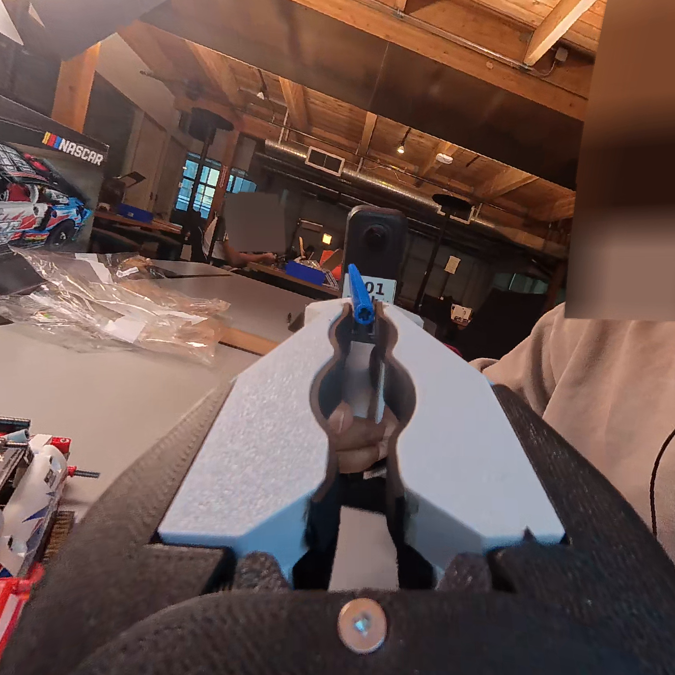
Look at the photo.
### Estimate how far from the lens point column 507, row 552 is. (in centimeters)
6.0 cm.

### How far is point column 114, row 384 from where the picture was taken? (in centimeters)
It's 46.4 cm away.

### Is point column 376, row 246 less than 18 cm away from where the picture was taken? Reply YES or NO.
NO.

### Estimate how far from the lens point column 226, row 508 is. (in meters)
0.069 m from the camera.

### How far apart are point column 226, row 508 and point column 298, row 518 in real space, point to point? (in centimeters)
1.2 cm

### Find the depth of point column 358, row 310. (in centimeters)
Maybe 14.8 cm.

